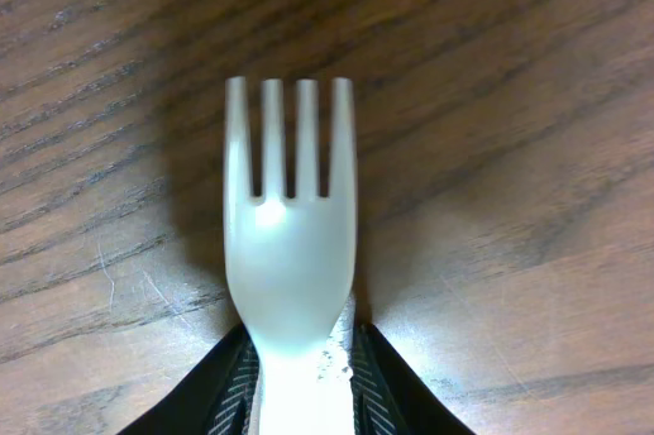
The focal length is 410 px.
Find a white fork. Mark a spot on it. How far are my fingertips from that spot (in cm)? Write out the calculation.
Where the fingertips would meet: pixel (301, 356), depth: about 9.5 cm
White fork: pixel (290, 237), depth: about 8.1 cm
Ahead = object depth - fingertip depth = 8.1 - 9.5 = -1.4 cm
Right of the fingertips: about -0.2 cm
Down from the fingertips: about -2.9 cm
Distance = sqrt(ahead^2 + right^2 + down^2) = sqrt((-1.4)^2 + (-0.2)^2 + (-2.9)^2) = 3.2 cm
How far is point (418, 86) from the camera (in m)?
0.07
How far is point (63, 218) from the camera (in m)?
0.08
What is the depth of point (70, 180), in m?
0.08
